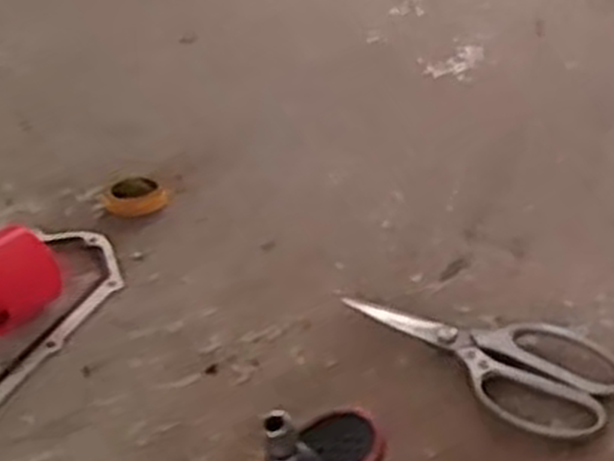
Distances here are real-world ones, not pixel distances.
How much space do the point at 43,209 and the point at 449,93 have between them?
419 mm

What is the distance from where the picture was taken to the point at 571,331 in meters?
0.722

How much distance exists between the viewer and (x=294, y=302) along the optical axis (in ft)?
2.544

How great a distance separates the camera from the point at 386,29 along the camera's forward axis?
1205 mm

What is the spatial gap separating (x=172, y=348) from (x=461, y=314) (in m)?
0.208

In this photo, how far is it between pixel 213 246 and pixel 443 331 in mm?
216

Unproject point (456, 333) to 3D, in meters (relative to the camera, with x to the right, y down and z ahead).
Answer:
(0.106, 0.072, 0.718)

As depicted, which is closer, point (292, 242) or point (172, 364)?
point (172, 364)

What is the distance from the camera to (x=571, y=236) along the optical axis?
827 millimetres

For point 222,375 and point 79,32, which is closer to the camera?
point 222,375

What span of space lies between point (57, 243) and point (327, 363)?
10.15 inches

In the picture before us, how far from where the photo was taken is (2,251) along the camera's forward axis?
2.493 feet

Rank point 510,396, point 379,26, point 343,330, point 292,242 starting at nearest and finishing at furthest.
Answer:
point 510,396 → point 343,330 → point 292,242 → point 379,26

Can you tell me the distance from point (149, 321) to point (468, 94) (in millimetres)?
449

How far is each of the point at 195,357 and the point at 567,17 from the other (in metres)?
0.741

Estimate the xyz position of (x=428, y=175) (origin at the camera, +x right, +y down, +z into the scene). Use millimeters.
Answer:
(109, -49, 903)

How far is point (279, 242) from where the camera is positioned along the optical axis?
0.842 m

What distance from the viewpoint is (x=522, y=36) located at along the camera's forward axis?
1.191 m

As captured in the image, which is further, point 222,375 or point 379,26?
point 379,26

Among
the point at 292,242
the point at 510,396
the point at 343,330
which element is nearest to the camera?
the point at 510,396

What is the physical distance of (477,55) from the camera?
113.4 cm

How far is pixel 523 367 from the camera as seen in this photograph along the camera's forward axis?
689 millimetres

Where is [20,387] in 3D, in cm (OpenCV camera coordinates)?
(-18.8, 10.3, 71.2)
